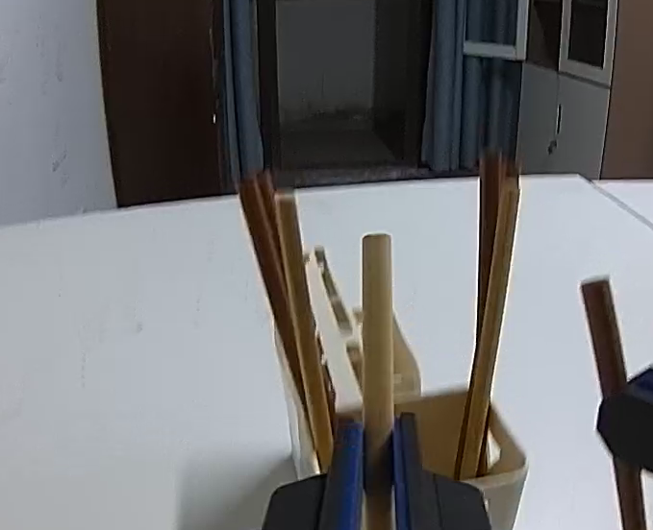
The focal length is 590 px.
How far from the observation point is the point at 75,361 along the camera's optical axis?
507mm

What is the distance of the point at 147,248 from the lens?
2.363ft

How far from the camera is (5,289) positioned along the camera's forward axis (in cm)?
63.9

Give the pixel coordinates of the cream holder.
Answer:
(494, 478)

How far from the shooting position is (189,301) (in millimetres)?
595

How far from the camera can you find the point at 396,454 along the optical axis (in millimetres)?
102

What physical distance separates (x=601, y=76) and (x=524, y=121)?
0.719 metres

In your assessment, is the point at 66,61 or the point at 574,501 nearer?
the point at 574,501

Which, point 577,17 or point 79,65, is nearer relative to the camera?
point 79,65

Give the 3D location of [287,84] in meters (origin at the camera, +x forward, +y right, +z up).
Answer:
(3.346, -0.242, 1.053)

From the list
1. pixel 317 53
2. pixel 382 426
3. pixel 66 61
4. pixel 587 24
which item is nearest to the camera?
pixel 382 426

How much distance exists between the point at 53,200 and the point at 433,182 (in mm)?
1121

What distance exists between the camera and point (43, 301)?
1.993ft

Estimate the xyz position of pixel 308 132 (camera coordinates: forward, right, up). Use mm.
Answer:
(3512, -117, 797)

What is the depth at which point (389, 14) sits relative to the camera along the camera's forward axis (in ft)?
10.584

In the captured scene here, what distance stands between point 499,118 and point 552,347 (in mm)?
2605

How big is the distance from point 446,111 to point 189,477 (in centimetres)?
277.9

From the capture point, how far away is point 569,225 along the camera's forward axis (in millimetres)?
744
